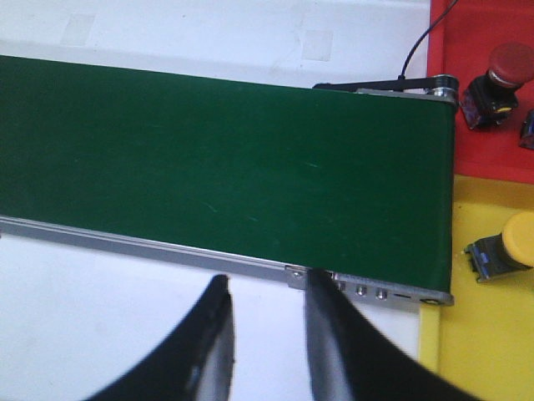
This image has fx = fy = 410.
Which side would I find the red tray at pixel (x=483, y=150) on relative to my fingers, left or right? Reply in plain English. Right.
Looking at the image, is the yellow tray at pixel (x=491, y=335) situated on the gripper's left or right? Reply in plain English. Right, as far as I can tell.
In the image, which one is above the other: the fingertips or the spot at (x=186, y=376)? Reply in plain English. The fingertips appear above the spot at (x=186, y=376) in the image.
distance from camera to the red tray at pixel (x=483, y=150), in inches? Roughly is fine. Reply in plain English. That's 15 in.
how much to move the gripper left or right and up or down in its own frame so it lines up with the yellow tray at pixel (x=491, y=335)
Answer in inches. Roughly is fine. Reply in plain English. Shift 7 in to the right and 6 in down.
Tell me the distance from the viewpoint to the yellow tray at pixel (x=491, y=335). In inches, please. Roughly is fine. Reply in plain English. About 13 in from the camera.
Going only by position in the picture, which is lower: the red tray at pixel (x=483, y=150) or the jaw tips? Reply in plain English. The jaw tips are lower in the picture.
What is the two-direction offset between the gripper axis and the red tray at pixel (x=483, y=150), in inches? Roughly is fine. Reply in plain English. The in-plane displacement from the gripper axis to the red tray at pixel (x=483, y=150) amounts to 8 in to the right and 1 in down.
